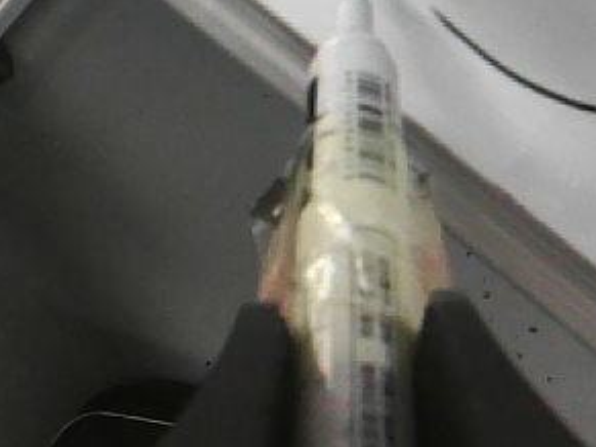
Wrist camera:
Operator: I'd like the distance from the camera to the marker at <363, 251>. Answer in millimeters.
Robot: 120 millimetres
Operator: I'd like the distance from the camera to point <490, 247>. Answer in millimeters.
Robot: 220 millimetres
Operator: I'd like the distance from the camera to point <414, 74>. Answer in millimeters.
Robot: 206 millimetres
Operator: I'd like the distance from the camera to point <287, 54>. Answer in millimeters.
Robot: 232 millimetres
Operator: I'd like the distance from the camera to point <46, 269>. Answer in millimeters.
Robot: 1197 millimetres
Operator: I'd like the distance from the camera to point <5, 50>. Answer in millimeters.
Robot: 1234 millimetres
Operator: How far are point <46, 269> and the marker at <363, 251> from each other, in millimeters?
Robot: 1118 millimetres
